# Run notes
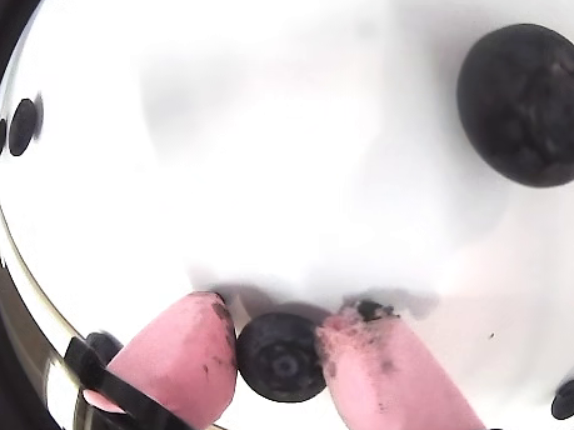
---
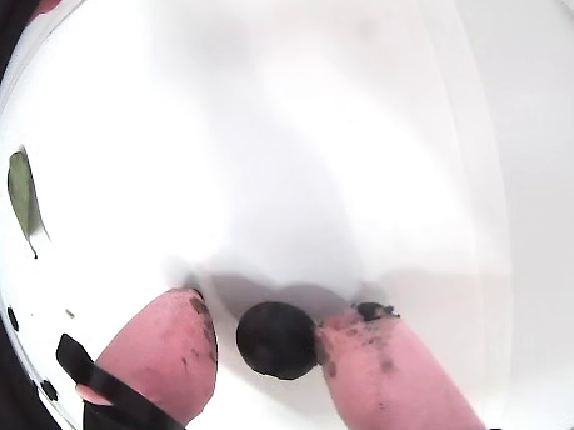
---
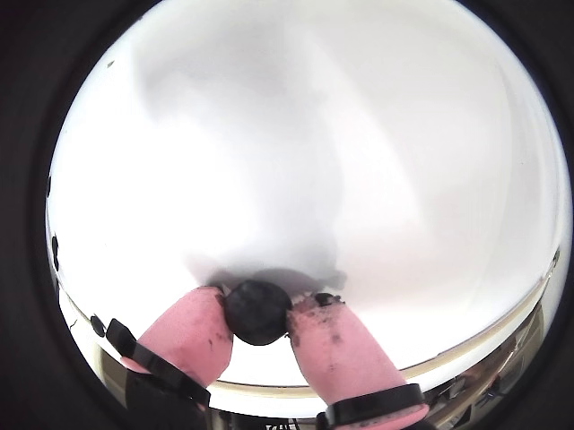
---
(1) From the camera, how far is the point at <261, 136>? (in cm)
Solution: Its depth is about 11.9 cm.
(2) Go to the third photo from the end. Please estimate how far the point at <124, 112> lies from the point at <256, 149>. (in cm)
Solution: Estimated: 4.0 cm.
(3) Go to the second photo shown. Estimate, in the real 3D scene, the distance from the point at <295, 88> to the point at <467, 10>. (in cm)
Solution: It comes to 4.9 cm.
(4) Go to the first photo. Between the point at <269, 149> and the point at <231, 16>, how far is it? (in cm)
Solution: It's about 4.1 cm.
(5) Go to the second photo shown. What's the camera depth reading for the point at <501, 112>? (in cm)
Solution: The point at <501, 112> sits about 11.9 cm away.
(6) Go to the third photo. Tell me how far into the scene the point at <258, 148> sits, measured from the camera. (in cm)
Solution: Roughly 11.9 cm.
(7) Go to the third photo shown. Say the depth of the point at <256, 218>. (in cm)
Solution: Its depth is about 12.1 cm.
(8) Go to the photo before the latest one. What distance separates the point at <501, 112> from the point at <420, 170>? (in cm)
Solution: It's about 2.6 cm.
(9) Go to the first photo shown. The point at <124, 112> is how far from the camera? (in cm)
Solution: The depth is 12.7 cm.
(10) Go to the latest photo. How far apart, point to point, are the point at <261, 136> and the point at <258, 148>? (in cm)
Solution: Somewhere around 0.4 cm.
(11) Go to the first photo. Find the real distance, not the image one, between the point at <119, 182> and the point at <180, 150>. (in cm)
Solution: Straight line: 2.0 cm.
